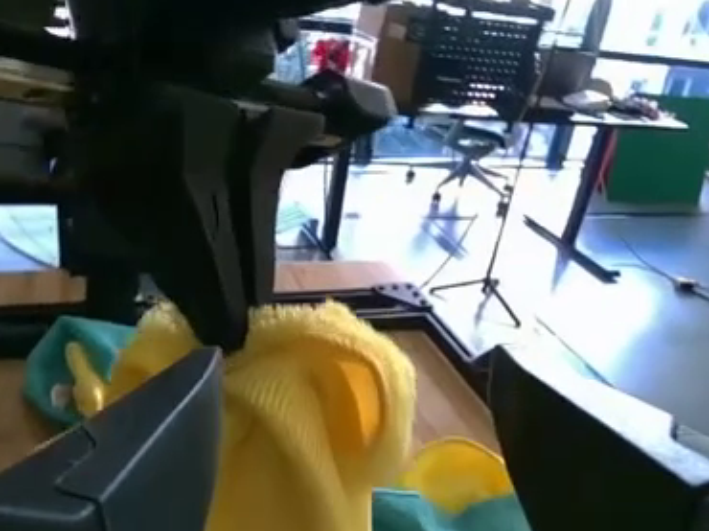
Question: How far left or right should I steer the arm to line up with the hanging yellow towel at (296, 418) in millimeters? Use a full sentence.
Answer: The left-right offset of the hanging yellow towel at (296, 418) with respect to the end effector is 14 millimeters left.

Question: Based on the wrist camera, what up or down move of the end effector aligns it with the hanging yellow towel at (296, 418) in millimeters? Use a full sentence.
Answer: In the eye-in-hand camera, the up/down gap between the gripper's aim and the hanging yellow towel at (296, 418) is 44 millimeters down.

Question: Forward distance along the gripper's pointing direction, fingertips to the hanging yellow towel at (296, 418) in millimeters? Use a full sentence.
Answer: Measured along the approach axis, the fingertips are short of the hanging yellow towel at (296, 418) by 49 millimeters.

